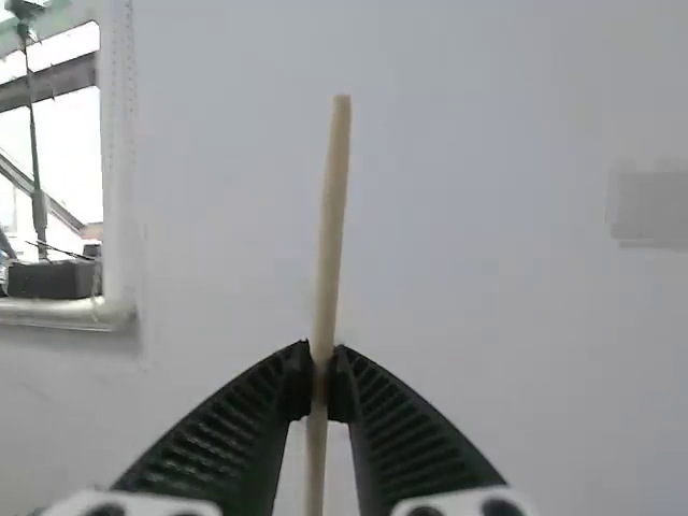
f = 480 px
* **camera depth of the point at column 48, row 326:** 61.5 centimeters
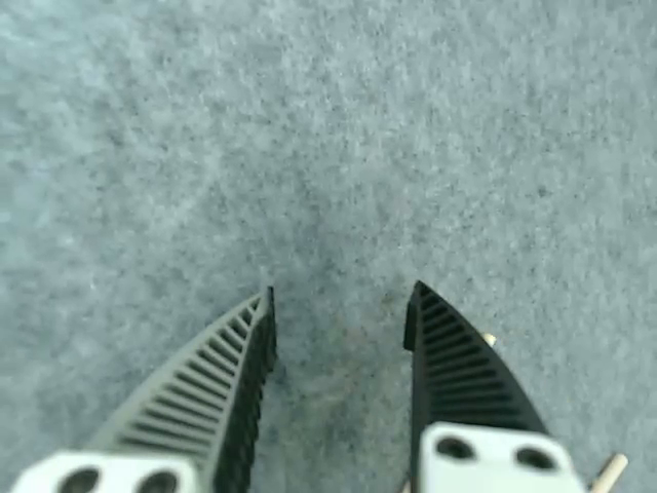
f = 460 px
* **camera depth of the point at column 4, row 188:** 9.1 centimeters
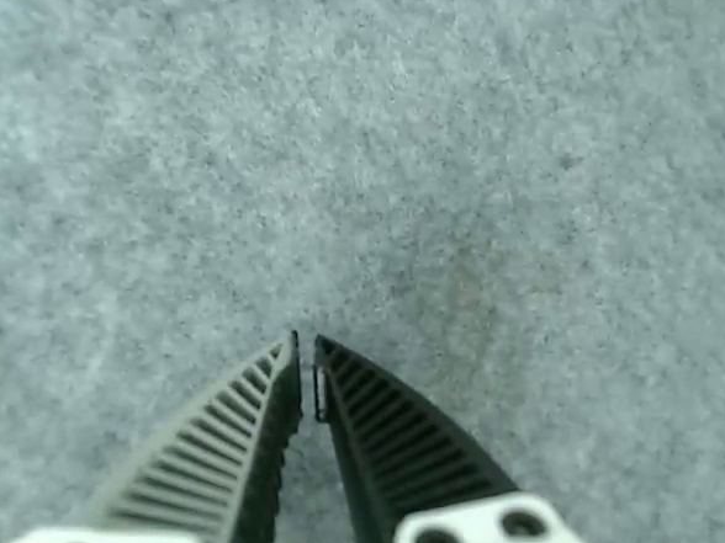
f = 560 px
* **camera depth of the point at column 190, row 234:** 12.9 centimeters
